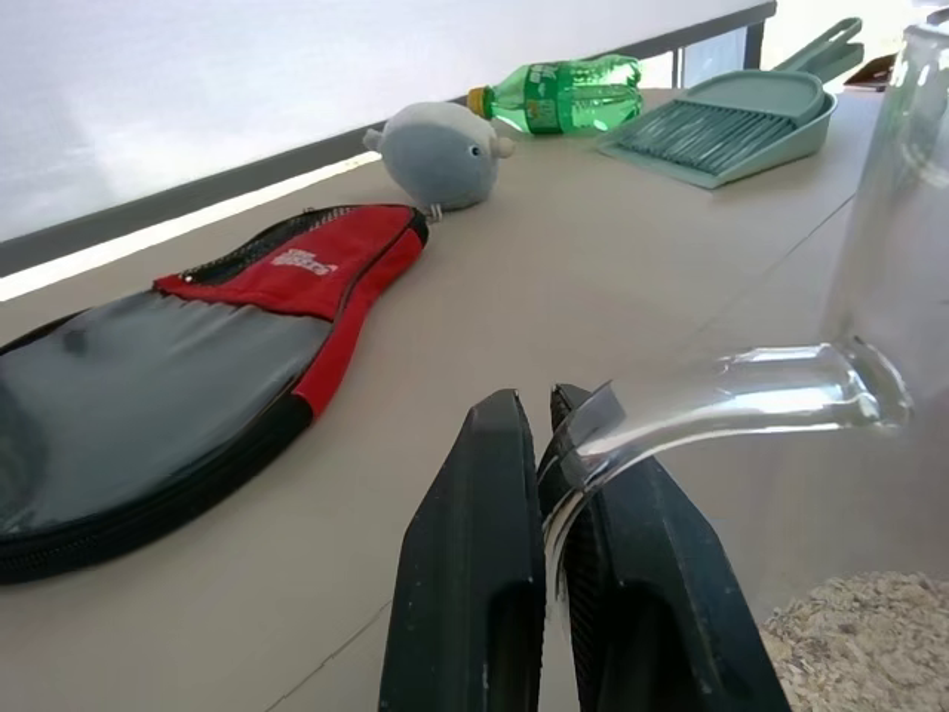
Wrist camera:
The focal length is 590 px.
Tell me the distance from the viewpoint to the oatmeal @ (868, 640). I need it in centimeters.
12.6cm
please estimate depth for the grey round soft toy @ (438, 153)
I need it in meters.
0.395m
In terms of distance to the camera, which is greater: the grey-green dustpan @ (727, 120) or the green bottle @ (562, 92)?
the green bottle
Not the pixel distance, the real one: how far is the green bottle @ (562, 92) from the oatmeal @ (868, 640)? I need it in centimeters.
50.6cm
